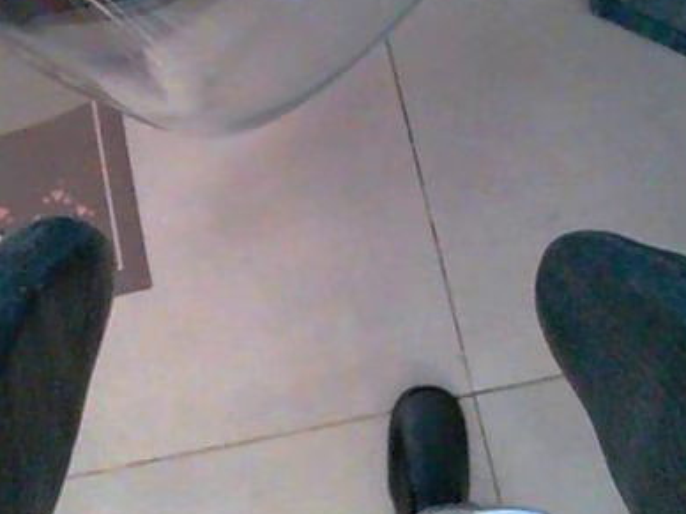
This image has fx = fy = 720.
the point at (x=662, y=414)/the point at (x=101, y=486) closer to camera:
point at (x=662, y=414)
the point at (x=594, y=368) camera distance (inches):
3.6
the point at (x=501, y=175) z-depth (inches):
27.4
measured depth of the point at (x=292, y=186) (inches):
27.2
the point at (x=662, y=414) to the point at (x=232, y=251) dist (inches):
24.5
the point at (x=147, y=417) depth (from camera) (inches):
26.3
